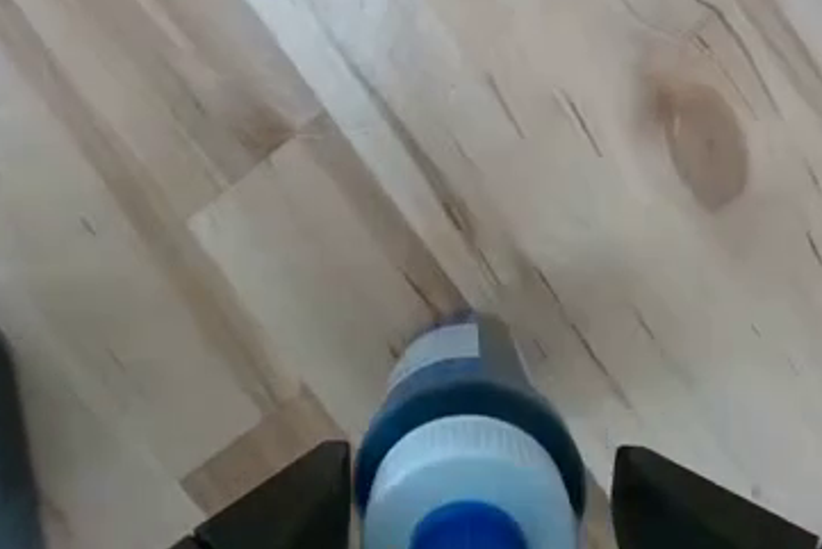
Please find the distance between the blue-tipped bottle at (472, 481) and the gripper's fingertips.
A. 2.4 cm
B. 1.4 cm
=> A
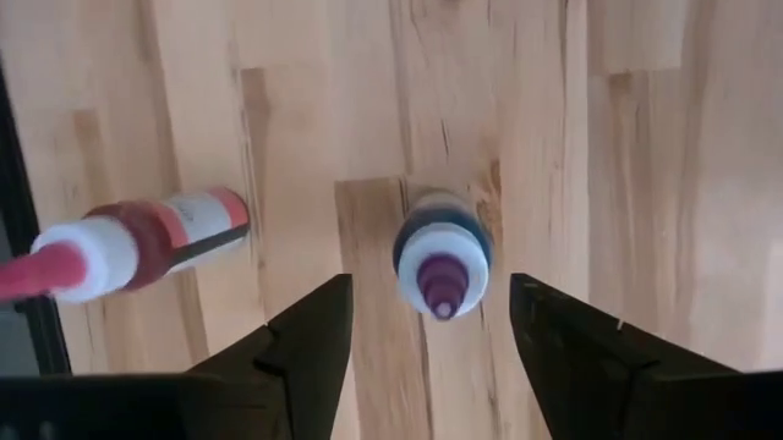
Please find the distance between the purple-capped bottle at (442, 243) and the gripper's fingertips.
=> 1.3 cm.
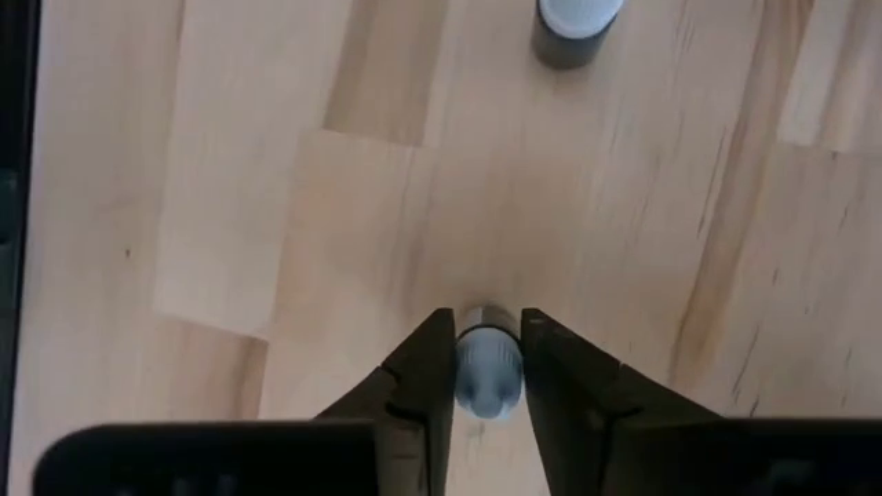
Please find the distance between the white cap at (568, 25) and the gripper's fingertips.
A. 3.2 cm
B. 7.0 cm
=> B
